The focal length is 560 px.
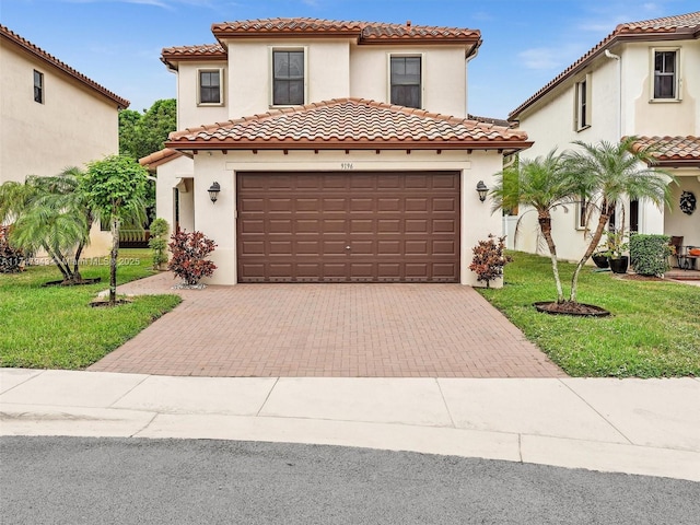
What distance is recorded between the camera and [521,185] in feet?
33.5

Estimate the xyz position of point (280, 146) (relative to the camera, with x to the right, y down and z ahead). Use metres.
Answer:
(-1.67, -2.80, 13.57)

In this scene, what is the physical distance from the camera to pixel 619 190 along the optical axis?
382 inches

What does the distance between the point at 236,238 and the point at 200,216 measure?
1.05 metres

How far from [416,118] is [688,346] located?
955 centimetres

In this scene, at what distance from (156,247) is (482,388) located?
1433cm

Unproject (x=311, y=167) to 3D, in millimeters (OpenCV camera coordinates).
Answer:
(-968, -2360, 14078)

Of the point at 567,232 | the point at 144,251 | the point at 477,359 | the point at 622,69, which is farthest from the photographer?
the point at 144,251

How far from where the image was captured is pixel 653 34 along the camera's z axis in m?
16.0

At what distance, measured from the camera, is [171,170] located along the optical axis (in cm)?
1902

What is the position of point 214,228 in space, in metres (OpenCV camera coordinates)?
(-3.37, -0.86, 14.09)

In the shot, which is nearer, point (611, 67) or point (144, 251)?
point (611, 67)

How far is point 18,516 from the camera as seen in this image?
3574 millimetres

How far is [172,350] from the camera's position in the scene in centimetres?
791

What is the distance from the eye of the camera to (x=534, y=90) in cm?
2406

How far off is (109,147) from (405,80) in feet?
48.9

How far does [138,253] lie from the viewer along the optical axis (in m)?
26.7

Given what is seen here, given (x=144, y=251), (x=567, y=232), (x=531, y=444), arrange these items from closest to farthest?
(x=531, y=444) → (x=567, y=232) → (x=144, y=251)

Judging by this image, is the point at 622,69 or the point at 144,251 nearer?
the point at 622,69

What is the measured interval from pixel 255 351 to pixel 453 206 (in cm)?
785

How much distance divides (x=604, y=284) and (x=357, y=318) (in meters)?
7.36

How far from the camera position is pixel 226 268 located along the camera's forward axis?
14094mm

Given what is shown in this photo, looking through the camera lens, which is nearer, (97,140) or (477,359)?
(477,359)
